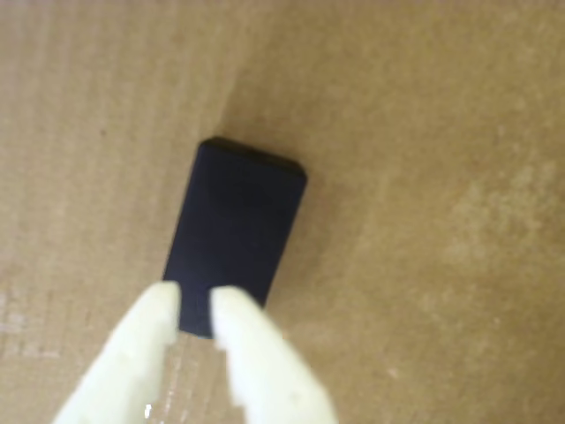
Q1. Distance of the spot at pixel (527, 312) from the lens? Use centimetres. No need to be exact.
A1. ~16 cm

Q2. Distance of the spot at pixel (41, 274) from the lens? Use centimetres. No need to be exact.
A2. ~15 cm

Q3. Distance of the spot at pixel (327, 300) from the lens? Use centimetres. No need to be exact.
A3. ~15 cm

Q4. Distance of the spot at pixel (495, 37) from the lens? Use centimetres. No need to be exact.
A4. ~14 cm

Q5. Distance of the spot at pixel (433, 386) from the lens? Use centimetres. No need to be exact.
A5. ~16 cm

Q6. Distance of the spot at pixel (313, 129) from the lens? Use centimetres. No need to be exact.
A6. ~14 cm

